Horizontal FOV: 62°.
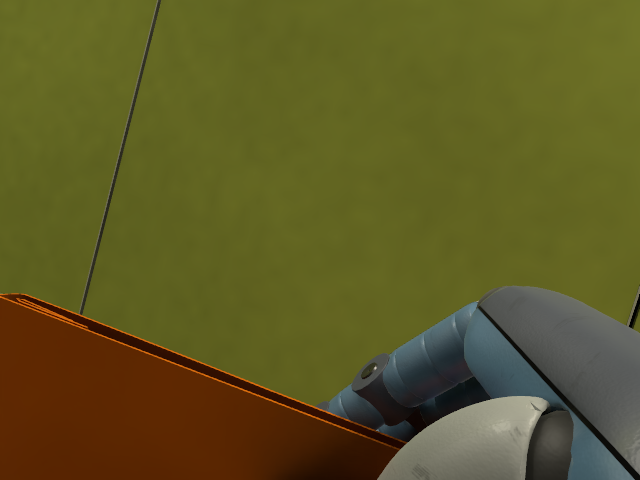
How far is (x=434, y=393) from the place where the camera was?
12.9 centimetres

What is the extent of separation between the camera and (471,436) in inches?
3.06

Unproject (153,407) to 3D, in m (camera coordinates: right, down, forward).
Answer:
(-0.047, 0.047, 0.151)

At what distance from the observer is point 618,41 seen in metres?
0.430

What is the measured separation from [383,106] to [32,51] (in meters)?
0.452

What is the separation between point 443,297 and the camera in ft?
1.552

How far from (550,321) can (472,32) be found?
436 mm

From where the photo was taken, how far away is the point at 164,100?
584mm

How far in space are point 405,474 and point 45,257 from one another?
650 millimetres

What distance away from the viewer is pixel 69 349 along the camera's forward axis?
159 mm

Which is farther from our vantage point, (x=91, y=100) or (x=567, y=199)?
(x=91, y=100)

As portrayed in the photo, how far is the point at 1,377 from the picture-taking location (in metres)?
0.173

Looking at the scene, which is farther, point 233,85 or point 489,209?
point 233,85

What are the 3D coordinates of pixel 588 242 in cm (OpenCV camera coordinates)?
(21.7, 0.2, 43.4)

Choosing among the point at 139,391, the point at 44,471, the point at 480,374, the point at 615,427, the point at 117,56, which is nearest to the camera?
the point at 615,427

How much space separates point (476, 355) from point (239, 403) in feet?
0.219

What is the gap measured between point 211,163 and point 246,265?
0.114m

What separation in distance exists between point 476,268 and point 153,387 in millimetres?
363

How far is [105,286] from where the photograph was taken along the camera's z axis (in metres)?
0.605

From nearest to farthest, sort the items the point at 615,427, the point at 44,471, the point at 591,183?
the point at 615,427 → the point at 44,471 → the point at 591,183

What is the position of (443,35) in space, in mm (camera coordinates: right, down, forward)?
(110, -183, 480)

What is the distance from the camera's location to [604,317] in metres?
0.095

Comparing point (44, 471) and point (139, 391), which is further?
point (44, 471)
